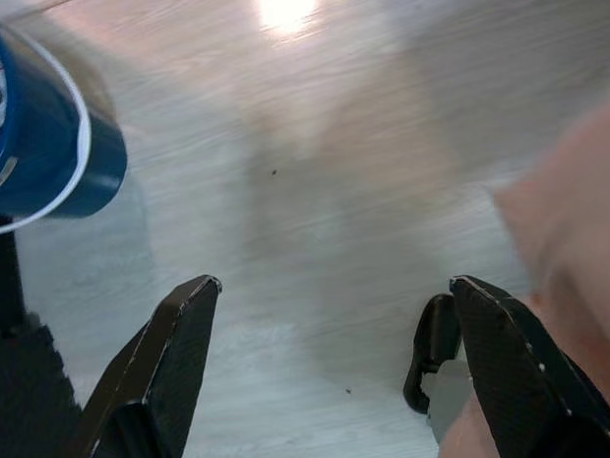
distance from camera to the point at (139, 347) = 7.3cm
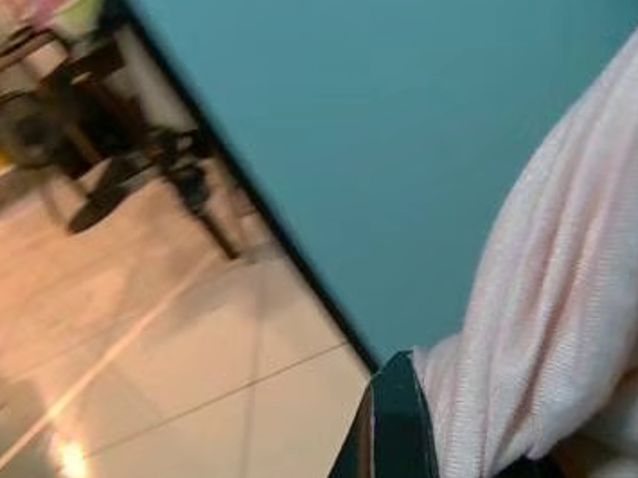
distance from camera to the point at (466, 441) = 7.5cm
